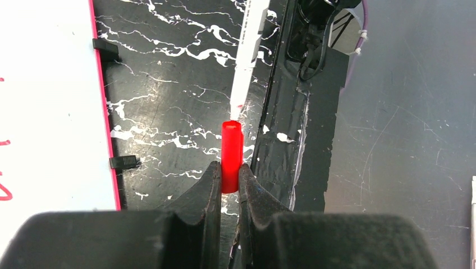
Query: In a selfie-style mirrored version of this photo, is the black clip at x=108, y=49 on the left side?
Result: No
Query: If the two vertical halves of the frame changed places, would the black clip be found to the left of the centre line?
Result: No
